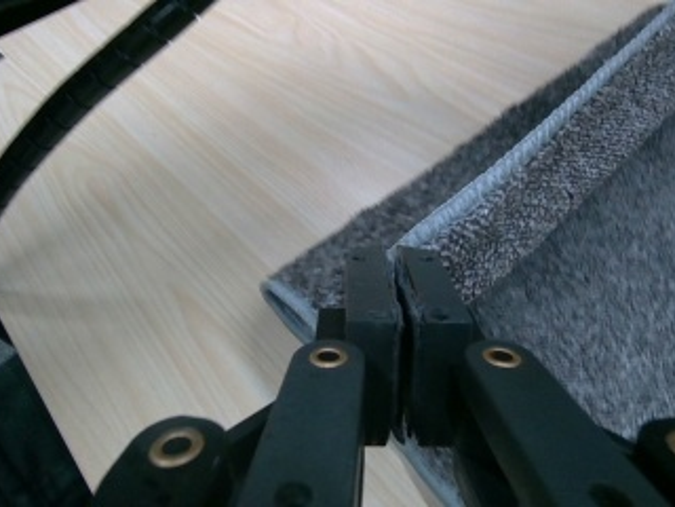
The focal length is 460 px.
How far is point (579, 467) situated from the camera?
0.161ft

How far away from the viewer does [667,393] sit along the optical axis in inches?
6.51

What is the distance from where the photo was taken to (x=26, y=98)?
32.3 cm

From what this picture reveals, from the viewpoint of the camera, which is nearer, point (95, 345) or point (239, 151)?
point (95, 345)

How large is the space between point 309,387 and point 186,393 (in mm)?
144

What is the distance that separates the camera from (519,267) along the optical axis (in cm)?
20.2

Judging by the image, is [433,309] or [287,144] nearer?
[433,309]

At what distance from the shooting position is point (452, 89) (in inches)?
10.84

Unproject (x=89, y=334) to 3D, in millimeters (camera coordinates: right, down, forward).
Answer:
(-113, 37, 211)

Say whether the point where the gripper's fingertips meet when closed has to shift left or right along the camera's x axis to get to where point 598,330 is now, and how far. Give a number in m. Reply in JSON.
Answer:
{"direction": "right", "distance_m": 0.094}

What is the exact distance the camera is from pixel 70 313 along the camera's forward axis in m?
0.219

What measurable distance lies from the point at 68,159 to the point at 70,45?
13.4 cm

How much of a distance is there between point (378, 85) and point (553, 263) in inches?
6.12

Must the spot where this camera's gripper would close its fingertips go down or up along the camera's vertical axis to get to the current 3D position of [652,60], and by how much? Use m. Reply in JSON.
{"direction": "up", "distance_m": 0.089}

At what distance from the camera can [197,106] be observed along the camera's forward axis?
296mm

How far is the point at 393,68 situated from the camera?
29.3 centimetres

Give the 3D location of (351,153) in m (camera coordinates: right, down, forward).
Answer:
(0.008, -0.056, 0.256)

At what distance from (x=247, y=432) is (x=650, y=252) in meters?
0.203

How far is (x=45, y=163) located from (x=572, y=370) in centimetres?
30.6

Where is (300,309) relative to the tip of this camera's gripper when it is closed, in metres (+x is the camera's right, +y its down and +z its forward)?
(-0.027, 0.017, 0.078)

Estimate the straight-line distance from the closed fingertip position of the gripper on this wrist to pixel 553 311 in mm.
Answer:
111

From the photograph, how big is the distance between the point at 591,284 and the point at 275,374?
0.140 m

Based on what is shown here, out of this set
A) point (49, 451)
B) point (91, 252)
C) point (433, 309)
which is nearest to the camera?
point (433, 309)

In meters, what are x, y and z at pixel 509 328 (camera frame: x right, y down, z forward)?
(0.071, 0.031, 0.186)

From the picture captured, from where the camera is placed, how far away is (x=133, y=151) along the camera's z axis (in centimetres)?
27.8

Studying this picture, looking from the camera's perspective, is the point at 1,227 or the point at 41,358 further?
the point at 1,227

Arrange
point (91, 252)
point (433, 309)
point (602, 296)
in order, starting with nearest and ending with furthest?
1. point (433, 309)
2. point (602, 296)
3. point (91, 252)
